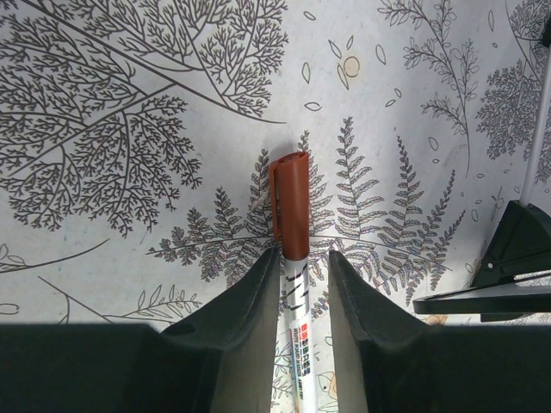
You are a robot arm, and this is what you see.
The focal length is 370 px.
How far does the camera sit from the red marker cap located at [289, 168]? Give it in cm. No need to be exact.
About 13 centimeters
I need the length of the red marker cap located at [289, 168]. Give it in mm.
About 42 millimeters
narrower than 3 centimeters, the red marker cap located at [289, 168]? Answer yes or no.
Yes
